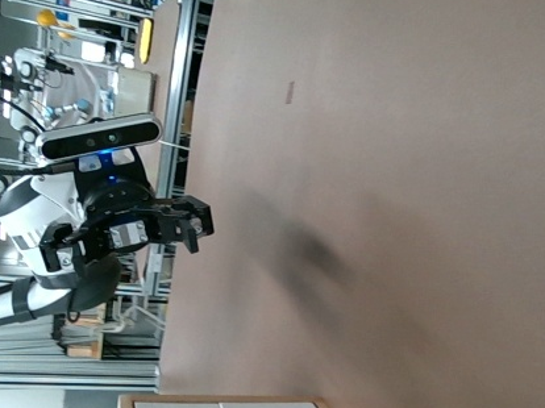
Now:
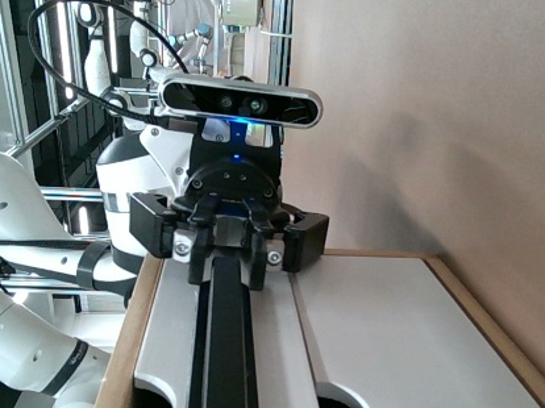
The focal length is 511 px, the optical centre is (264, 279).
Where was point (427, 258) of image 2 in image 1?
[316, 401]
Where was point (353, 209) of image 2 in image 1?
[252, 341]
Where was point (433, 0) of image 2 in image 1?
[319, 220]
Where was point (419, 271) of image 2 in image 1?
out of view
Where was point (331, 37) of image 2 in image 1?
[231, 191]
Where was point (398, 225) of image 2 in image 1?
[292, 368]
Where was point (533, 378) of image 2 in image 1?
out of view
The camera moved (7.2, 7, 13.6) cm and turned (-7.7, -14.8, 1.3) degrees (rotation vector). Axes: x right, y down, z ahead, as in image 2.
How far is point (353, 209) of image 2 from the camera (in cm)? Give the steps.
Match in image 1: (252, 341)
Lens distortion: small
With the camera's turn undone = (252, 341) rotated by (7.7, 14.8, -1.3) degrees = (387, 271)
Parallax in y = 271 − 209 = 62 px
Pixels from centre = 271 − 279 = -8 px
Depth = (focal length × move down − pixels from centre × move ahead) / parallax = (511 × 7 − (-8) × 13.6) / 62 = (3577 − (-108.8)) / 62 = 3685.8 / 62 = 59.4 cm
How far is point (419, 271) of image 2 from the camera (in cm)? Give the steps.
Match in image 1: out of view, so can't triangulate
Depth ≈ 33.4 cm
